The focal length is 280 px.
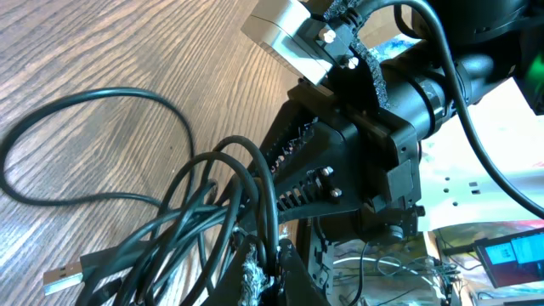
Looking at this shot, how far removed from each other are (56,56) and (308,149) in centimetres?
22.6

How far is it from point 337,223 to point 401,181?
255mm

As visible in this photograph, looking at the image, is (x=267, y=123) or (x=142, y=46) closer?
(x=142, y=46)

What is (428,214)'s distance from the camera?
1.082 ft

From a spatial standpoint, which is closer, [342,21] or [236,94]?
[342,21]

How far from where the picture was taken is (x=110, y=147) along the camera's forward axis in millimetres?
240

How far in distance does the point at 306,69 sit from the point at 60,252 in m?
0.206

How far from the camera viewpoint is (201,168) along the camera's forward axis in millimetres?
316

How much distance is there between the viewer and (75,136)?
0.220 metres

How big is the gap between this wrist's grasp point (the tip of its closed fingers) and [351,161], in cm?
8.3

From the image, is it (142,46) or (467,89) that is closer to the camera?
(467,89)

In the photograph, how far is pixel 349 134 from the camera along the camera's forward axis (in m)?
0.148

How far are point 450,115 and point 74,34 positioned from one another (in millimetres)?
312

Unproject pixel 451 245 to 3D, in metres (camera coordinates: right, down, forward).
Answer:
(0.991, 0.507, 1.514)

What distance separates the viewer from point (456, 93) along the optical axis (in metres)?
0.168

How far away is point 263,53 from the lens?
51.7 centimetres

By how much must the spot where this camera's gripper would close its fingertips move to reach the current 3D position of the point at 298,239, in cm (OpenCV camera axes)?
(4.0, 9.4, 31.6)

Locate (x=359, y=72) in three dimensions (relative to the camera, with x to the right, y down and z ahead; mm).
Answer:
(46, -42, 144)

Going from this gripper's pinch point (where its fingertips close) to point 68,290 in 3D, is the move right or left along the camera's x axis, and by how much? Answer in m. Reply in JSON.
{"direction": "left", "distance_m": 0.140}

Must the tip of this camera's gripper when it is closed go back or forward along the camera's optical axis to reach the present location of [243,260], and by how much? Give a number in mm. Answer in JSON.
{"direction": "back", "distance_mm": 21}

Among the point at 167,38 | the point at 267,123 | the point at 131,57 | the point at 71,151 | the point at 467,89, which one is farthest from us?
the point at 267,123

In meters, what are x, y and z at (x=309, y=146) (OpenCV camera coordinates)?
(0.021, -0.004, 0.156)

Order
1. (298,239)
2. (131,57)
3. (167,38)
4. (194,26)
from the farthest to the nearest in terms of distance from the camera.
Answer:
(298,239) → (194,26) → (167,38) → (131,57)

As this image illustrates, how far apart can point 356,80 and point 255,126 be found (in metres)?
0.285

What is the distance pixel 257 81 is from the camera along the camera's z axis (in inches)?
18.50

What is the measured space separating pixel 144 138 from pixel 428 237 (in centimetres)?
144.2

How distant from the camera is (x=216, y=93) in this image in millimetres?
375
